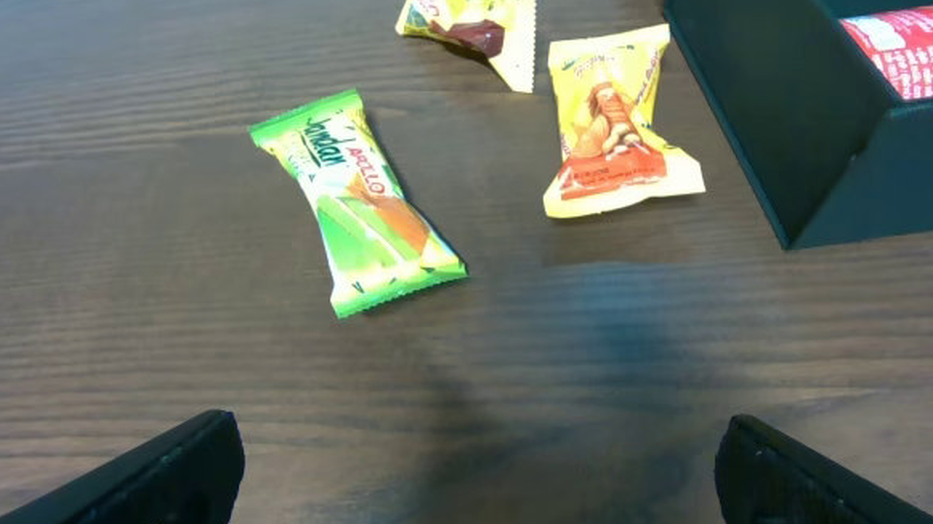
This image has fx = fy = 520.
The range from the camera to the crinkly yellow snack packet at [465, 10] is 0.291m.
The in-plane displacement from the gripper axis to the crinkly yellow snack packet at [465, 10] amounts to 0.005m left and 0.069m up.
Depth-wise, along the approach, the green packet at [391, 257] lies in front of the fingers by 0.120m.
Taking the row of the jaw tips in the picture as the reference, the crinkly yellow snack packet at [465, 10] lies above it.
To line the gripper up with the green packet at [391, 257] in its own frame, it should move 0.033m left and 0.021m down.
